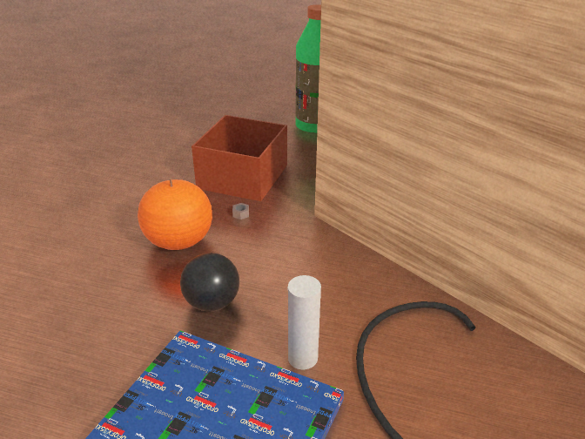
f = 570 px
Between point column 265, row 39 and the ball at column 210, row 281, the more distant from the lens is point column 265, row 39.
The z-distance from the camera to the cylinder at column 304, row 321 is 46.8 cm.
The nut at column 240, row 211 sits 68.7 cm from the camera.
